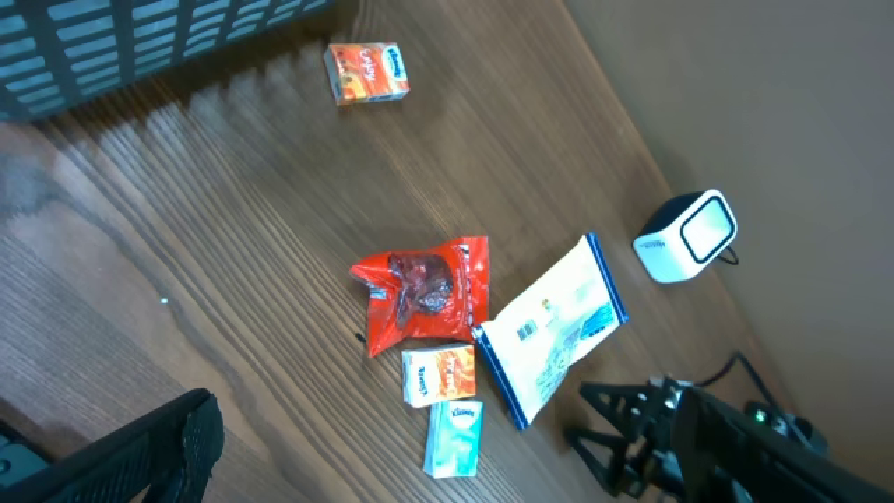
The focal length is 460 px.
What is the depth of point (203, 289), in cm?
37.1
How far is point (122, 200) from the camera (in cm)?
34.8
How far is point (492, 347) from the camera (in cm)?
48.2
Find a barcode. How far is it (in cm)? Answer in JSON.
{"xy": [528, 327], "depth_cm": 51.1}
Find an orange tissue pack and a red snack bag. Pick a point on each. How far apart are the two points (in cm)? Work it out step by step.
Orange tissue pack: pixel (365, 64), depth ≈ 43.6 cm
Red snack bag: pixel (429, 285), depth ≈ 42.6 cm
Gap in the image plane ≈ 22.1 cm
Depth gap = 43.6 - 42.6 = 1.0 cm
Straight-line distance = √(gap in the image plane² + depth gap²) = √(22.1² + 1.0²) = 22.1 cm
